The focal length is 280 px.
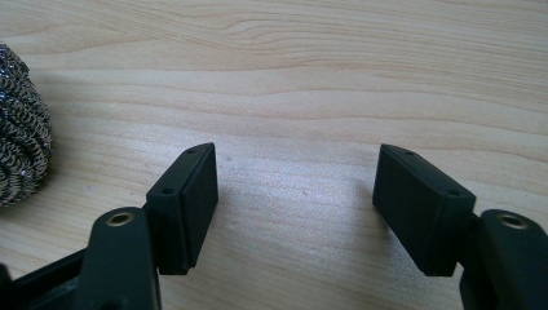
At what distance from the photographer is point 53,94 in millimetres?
131

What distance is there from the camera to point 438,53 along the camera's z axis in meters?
0.15

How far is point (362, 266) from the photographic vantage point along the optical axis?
0.315 feet

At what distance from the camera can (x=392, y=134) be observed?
12.2 cm

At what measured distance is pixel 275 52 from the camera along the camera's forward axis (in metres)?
0.15

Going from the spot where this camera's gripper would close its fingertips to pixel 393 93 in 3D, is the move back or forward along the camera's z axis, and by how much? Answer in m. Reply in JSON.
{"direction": "forward", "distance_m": 0.021}

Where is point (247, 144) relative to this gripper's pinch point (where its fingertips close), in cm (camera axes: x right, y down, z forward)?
(-2.0, -1.1, 0.7)

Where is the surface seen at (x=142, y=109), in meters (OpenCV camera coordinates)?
(-0.060, -0.021, 0.128)

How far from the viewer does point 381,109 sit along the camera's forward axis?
0.423 ft

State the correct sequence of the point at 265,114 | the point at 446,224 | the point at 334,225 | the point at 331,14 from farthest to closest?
the point at 331,14 → the point at 265,114 → the point at 334,225 → the point at 446,224

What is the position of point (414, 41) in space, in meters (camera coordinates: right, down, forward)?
(0.076, -0.061, 0.151)

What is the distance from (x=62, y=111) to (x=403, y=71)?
0.536 feet

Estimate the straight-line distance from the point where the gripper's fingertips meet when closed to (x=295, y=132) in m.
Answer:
0.02

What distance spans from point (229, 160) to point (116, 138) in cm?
5.0

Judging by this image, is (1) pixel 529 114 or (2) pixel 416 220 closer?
(2) pixel 416 220

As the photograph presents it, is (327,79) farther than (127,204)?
Yes

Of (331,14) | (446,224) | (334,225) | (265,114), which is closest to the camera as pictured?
(446,224)

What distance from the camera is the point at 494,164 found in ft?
0.38

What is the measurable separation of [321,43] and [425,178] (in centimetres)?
10.3

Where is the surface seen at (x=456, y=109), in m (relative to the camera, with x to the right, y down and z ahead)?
(0.085, -0.021, 0.130)

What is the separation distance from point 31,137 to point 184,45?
0.08m

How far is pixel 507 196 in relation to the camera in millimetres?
109

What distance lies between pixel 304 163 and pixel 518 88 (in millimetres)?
115

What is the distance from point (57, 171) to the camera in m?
0.11

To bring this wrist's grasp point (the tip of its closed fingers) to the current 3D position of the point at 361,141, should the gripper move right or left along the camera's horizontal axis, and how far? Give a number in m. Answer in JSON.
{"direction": "right", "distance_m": 0.029}

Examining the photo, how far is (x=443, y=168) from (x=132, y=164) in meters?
0.13

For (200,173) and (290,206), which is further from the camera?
(290,206)
